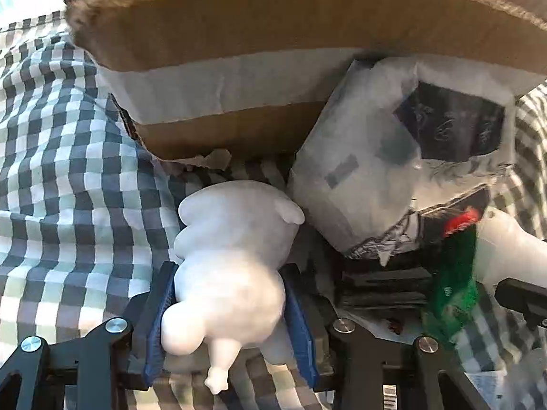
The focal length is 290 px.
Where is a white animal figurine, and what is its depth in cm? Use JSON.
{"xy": [233, 245], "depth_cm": 9.5}
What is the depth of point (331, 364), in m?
0.063
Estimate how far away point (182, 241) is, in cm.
10.3
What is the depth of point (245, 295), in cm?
8.7
